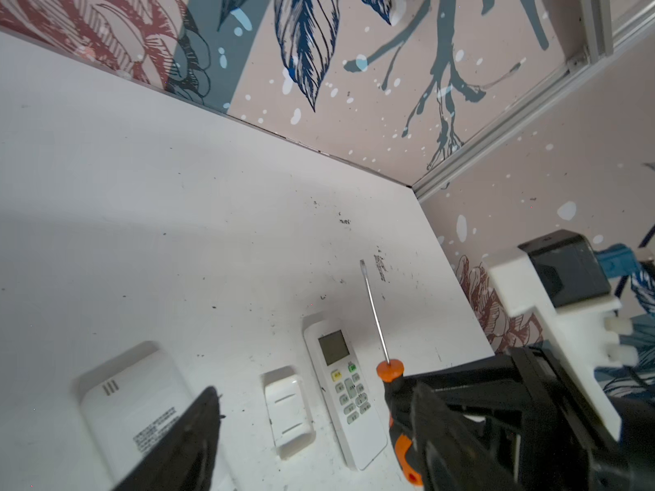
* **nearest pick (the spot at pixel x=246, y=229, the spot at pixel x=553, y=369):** The spot at pixel x=553, y=369
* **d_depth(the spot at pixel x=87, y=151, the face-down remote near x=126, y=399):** 2.7 inches
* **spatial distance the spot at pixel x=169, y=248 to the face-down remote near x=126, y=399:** 4.7 inches
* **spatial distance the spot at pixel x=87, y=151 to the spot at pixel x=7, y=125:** 2.0 inches
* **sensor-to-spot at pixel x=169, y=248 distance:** 9.7 inches
